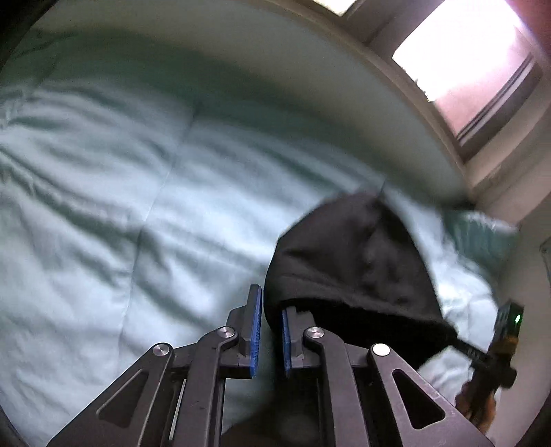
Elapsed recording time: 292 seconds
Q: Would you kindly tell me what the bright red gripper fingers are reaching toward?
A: The gripper fingers are actually black rather than red, and they are at a piece of dark fabric.
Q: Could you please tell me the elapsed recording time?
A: The elapsed recording time is 292 seconds.
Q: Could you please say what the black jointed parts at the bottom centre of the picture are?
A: They are the fingers of the gripper, with visible screws or pins at their joints.
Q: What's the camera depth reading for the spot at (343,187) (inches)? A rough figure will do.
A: Roughly 14 inches
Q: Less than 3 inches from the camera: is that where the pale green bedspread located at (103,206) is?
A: No
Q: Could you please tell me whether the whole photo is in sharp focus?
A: No, parts of the photo look soft and blurry, especially the background.
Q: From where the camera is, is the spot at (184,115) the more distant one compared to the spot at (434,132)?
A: No
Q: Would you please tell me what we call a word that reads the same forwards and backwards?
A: A palindrome
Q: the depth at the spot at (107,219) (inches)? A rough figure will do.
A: Roughly 6 inches
